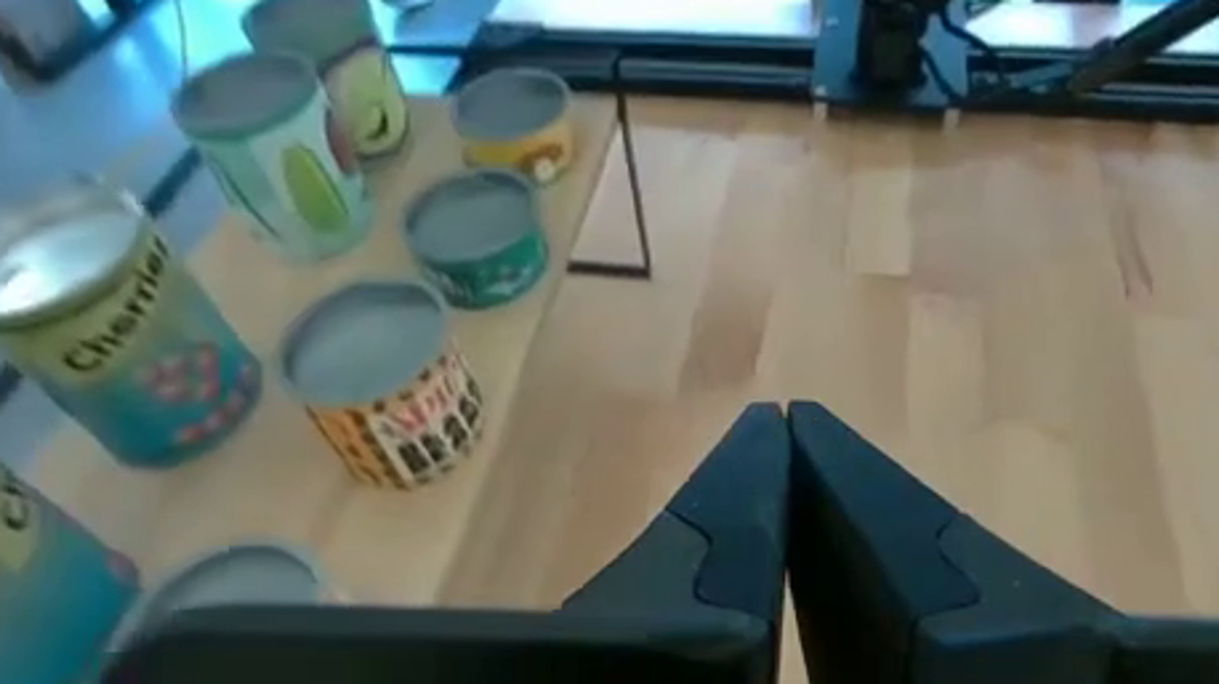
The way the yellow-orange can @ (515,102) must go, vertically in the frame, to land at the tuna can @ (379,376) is down.
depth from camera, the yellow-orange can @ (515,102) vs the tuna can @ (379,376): farther
